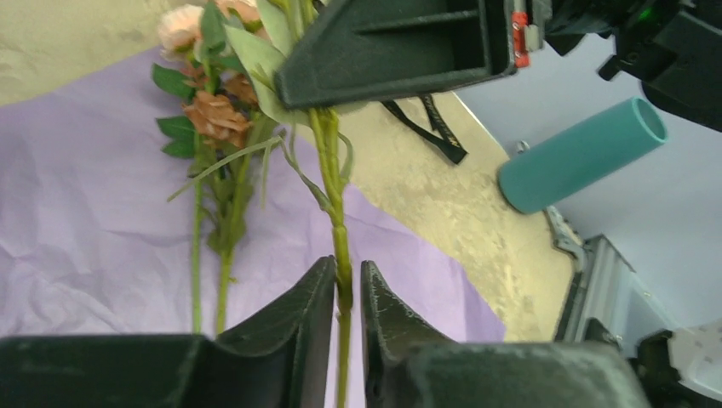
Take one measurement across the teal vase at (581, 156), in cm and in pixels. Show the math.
Real size: about 8.3 cm
Edges: (567, 129), (595, 181)
Size in the image = sqrt((595 - 567)^2 + (181 - 129)^2) = 59 px
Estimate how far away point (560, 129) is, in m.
0.64
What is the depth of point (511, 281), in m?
0.53
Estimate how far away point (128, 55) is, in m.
0.38
